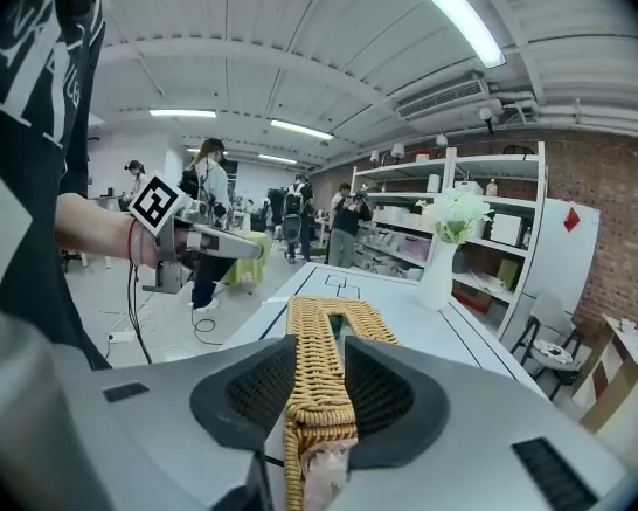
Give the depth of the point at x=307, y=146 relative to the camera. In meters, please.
4.596 m

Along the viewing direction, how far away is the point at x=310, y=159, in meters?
5.178 m

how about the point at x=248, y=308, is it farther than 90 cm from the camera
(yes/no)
yes

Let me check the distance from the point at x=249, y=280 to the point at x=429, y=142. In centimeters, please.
363.4 cm

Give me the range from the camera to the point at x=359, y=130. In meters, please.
3.280 m

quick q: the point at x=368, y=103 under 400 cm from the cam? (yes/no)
yes

